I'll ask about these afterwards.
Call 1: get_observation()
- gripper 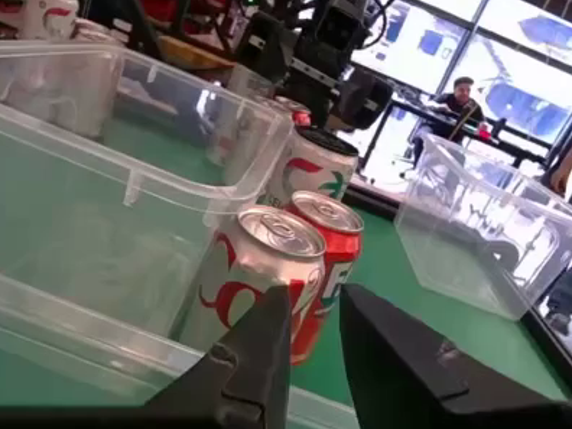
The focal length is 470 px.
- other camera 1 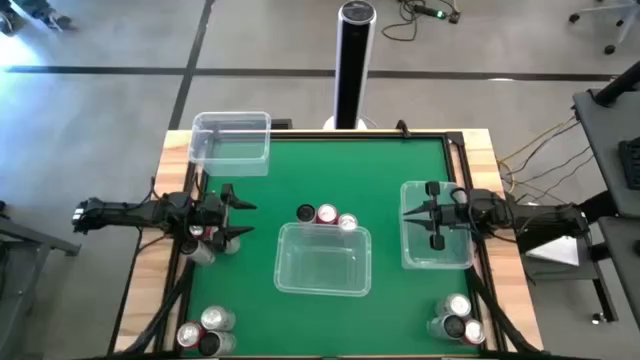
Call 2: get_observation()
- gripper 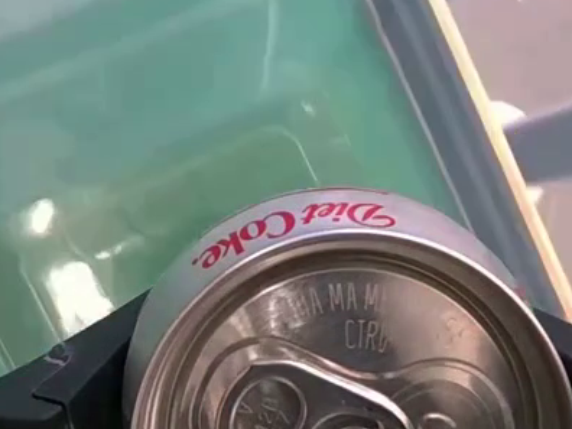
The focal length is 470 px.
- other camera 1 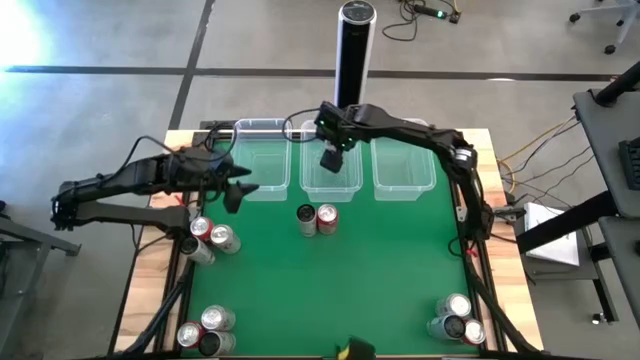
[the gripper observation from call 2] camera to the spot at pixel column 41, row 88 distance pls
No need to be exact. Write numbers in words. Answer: Nine inches.
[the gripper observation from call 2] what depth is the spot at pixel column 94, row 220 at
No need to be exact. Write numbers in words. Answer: Nine inches.
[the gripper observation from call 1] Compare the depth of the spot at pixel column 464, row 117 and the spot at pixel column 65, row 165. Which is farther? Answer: The spot at pixel column 464, row 117.
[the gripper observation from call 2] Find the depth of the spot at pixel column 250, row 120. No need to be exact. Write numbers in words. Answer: Ten inches.
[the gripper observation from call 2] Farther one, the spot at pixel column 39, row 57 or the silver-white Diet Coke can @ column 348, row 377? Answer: The spot at pixel column 39, row 57.
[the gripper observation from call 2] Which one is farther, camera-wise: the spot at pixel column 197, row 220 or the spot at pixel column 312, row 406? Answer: The spot at pixel column 197, row 220.
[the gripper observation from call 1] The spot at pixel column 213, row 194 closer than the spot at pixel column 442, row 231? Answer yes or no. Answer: Yes.
